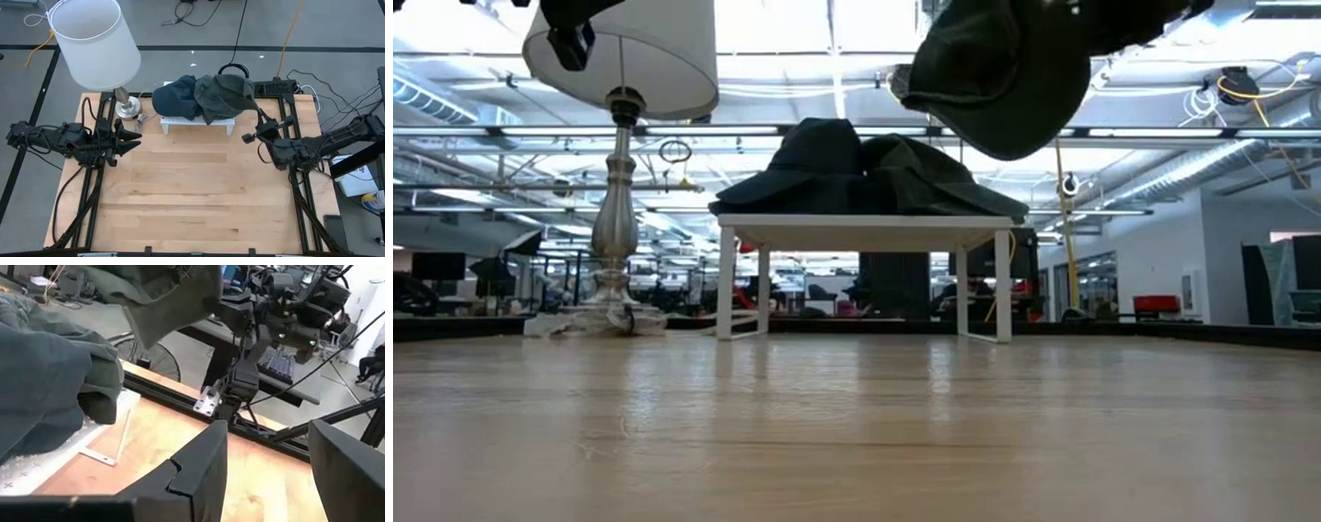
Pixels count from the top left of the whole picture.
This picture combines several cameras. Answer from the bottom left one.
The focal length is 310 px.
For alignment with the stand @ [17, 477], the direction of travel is left.
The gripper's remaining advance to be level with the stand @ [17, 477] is 12 centimetres.
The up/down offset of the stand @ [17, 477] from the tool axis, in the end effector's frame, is 11 centimetres down.
